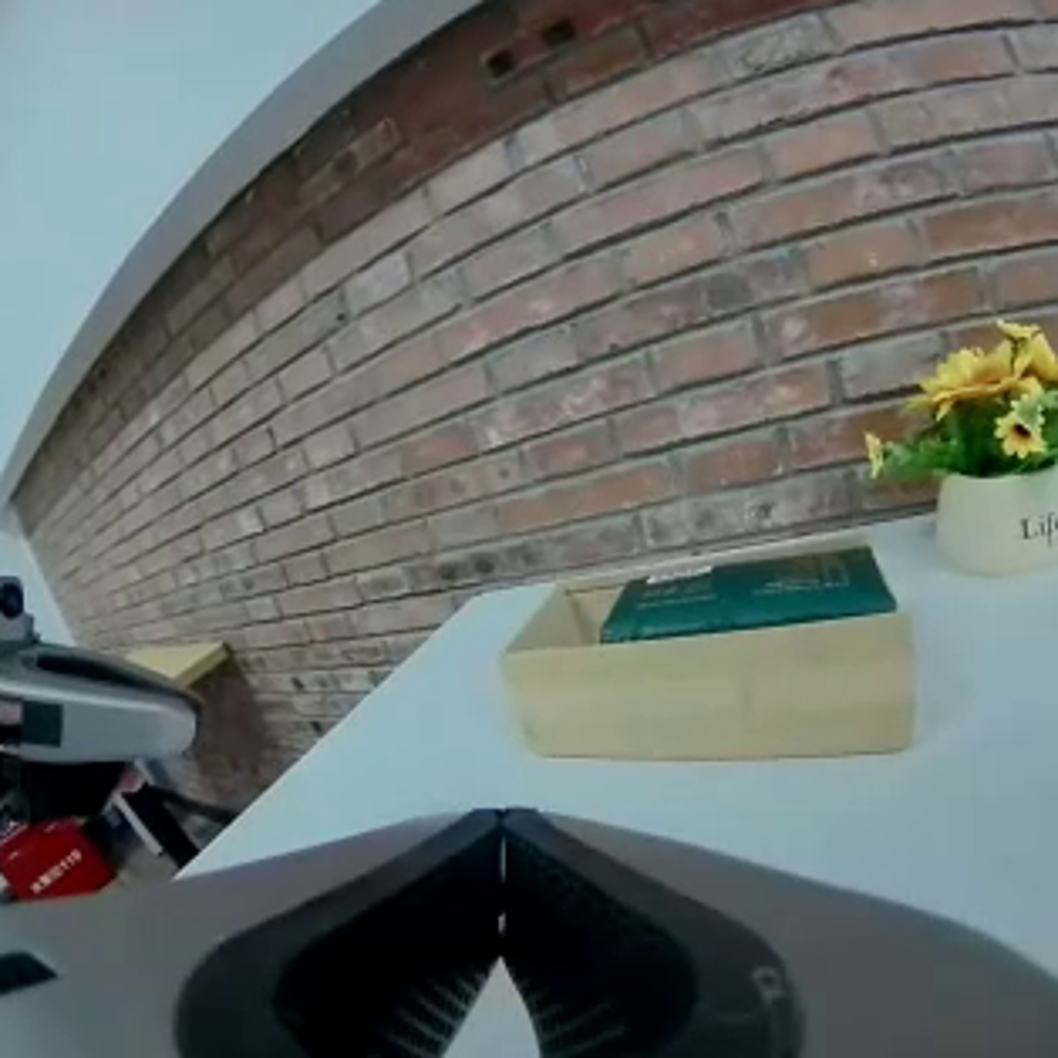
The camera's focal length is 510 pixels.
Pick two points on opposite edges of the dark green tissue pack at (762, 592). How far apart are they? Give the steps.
Physical span ≈ 15.1 cm
Endpoints: (614, 607), (883, 580)
Span in pixels = √((883 − 614)² + (607 − 580)²) = 270 px
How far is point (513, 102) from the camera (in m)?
0.46
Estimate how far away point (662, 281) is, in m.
0.48
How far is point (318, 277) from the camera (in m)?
0.65
